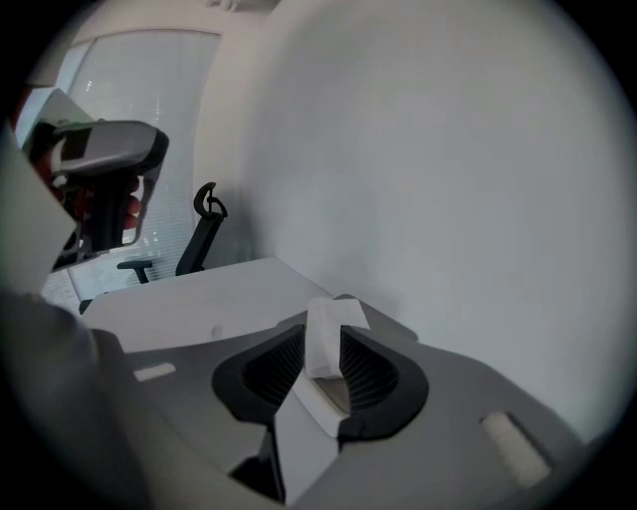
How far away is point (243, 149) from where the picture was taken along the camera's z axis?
2.440ft

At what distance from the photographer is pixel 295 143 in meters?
0.383

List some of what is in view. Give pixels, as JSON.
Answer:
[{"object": "tissue", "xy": [323, 344]}]

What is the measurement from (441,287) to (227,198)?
122.8cm

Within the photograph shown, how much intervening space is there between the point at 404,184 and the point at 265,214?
55.3cm

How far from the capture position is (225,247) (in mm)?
1020

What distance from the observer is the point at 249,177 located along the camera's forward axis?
70.8 cm

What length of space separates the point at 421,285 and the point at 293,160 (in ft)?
1.478

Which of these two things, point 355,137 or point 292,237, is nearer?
point 355,137

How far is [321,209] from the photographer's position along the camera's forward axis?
34.9 cm

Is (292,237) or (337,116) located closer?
(337,116)

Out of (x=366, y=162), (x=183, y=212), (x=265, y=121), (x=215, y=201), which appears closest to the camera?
(x=366, y=162)

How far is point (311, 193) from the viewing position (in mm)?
369

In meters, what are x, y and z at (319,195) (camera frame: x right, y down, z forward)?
(0.000, -0.136, 0.345)

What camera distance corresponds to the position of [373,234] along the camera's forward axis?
0.262 m

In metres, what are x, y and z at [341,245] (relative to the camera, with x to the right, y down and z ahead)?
(0.048, -0.016, 0.323)

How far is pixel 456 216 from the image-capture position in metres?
0.160

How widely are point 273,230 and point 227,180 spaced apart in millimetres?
741
